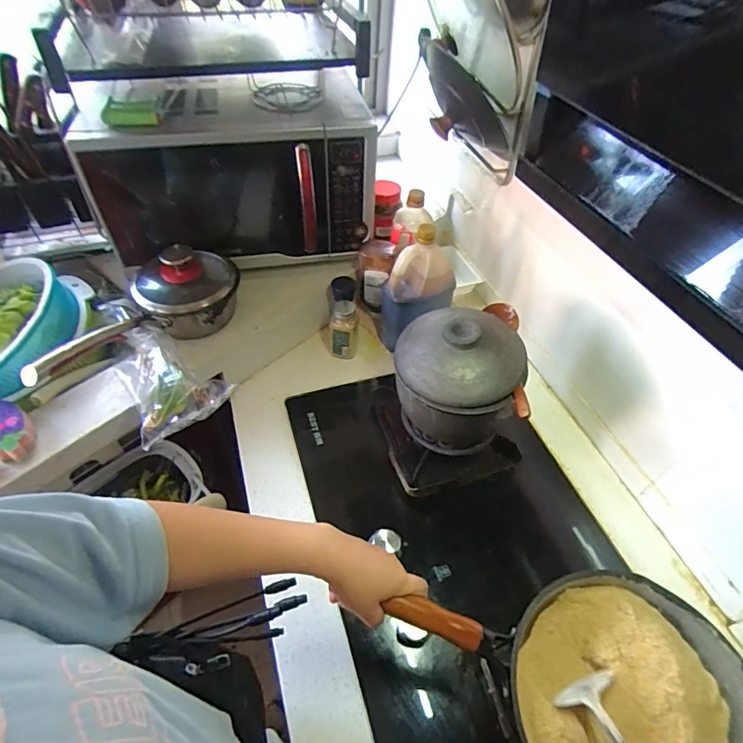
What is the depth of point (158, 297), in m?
0.693
